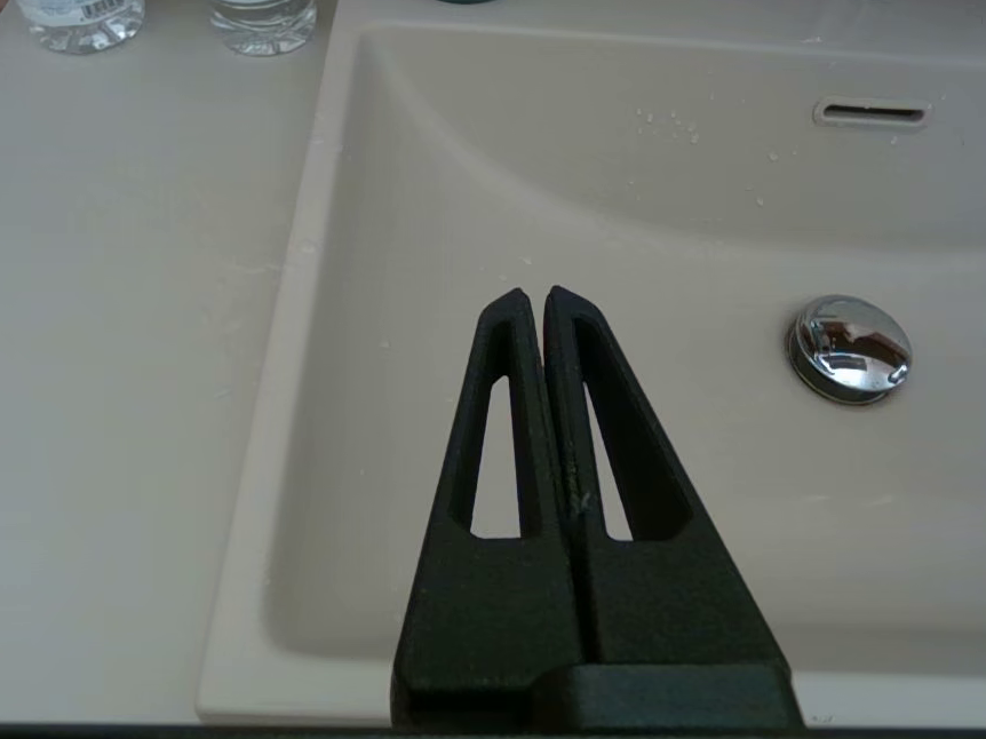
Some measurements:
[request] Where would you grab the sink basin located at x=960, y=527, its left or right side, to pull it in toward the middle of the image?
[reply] Left
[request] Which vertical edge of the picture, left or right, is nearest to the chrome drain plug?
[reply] Right
